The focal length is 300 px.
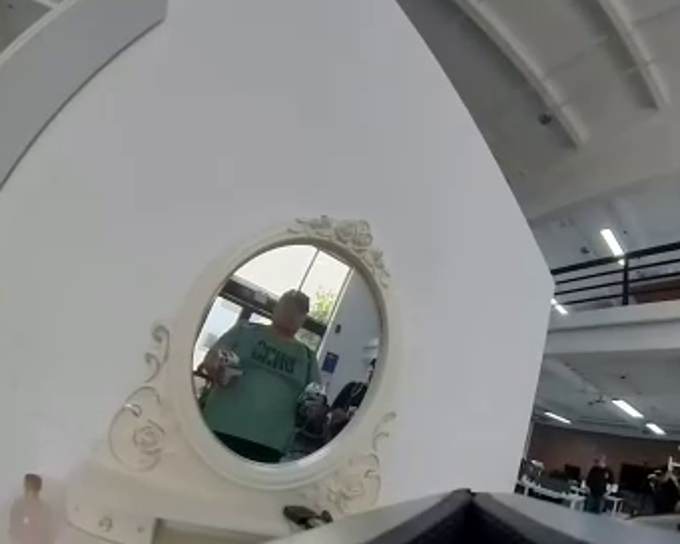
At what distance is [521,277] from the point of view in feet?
3.92

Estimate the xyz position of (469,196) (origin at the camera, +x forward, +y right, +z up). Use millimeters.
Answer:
(1153, 495, 325)

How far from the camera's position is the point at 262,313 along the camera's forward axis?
791mm

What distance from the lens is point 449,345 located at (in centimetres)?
93.4

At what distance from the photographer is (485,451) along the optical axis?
2.954 feet

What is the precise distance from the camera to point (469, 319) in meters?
1.00

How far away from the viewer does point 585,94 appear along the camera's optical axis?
3613 mm

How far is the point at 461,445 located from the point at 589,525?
3.361ft

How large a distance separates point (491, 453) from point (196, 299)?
1094mm

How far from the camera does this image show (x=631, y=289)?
2382 mm

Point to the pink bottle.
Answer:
(32, 515)

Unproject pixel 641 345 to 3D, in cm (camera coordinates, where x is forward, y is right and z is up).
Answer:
(180.6, 273.9, -56.3)

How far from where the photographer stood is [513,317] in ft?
3.65

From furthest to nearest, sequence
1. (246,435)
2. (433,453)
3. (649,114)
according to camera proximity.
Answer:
(649,114)
(433,453)
(246,435)

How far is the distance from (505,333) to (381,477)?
0.75m

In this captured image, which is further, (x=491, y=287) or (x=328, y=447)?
(x=491, y=287)

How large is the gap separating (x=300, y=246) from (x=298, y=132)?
1.098 feet

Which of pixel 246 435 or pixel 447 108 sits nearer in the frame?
pixel 246 435
